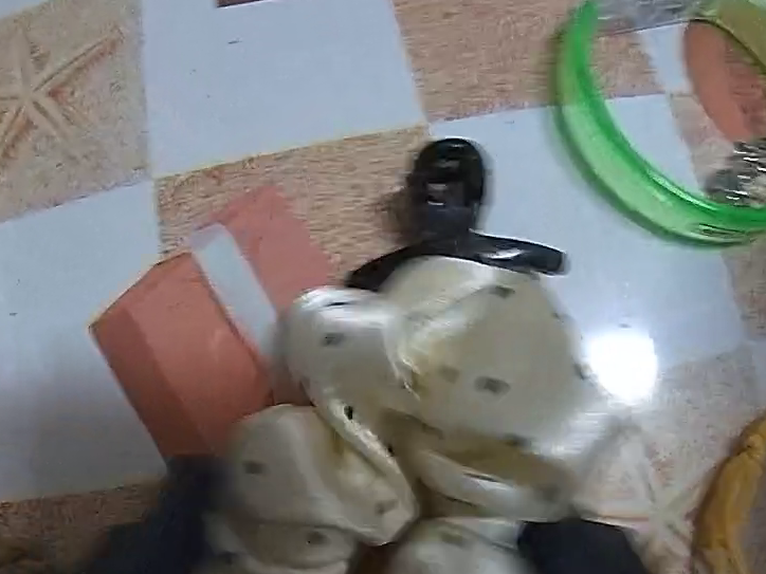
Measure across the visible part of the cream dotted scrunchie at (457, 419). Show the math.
Real size ≈ 5.1 cm
Opposite edges: (231, 449), (514, 538)
Size in the image = √((514 − 231)² + (538 − 449)²) = 297 px
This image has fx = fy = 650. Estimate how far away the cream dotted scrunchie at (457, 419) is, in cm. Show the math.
Depth = focal length × real size / size in the image = 650 × 5.1 / 297 = 11.2 cm
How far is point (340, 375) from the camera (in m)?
0.11
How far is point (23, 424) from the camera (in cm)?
13.0
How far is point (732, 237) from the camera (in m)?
0.14
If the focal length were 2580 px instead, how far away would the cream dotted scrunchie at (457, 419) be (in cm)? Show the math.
Depth = focal length × real size / size in the image = 2580 × 5.1 / 297 = 44.3 cm
